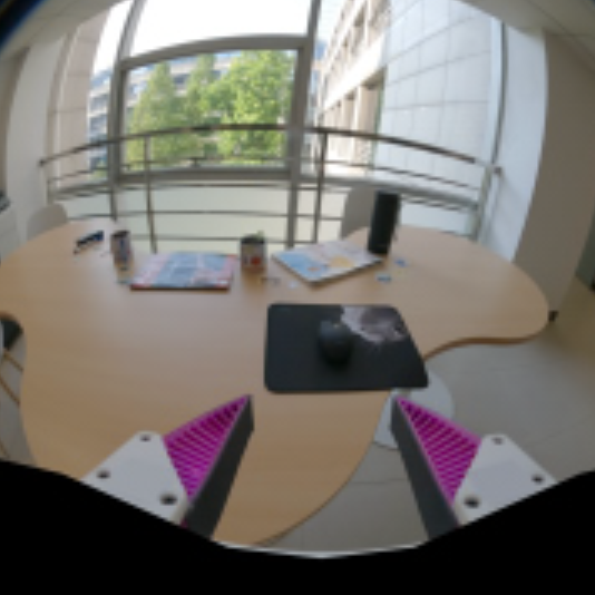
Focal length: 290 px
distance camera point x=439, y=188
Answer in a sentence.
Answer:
Point x=439, y=188 has a depth from the camera of 204.6cm.
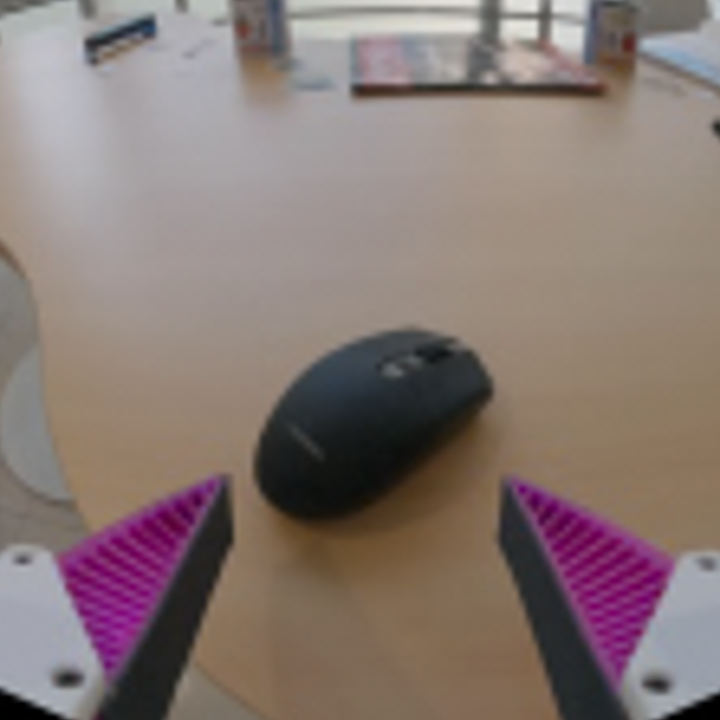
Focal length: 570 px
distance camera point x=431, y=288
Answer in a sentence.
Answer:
Point x=431, y=288 has a depth from the camera of 31.7cm.
